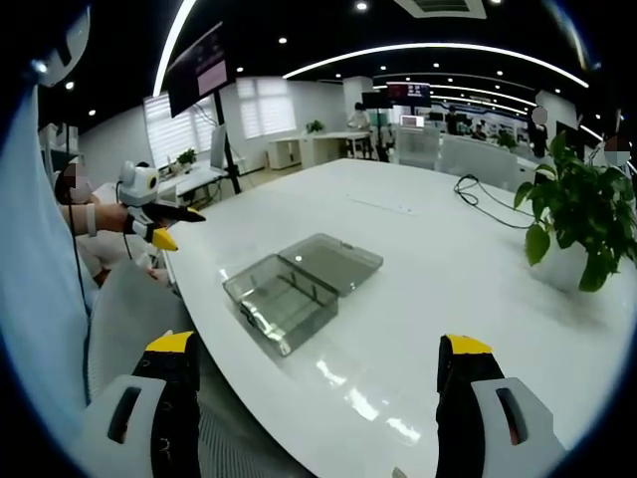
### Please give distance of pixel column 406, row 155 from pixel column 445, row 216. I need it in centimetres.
165.4 centimetres

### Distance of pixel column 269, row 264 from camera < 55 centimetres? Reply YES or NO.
YES

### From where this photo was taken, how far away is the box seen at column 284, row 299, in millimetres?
342 millimetres

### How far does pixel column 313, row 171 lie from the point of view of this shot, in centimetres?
108.6 centimetres

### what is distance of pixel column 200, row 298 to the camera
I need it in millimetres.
357 millimetres

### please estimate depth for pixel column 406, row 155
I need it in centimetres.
187.4 centimetres

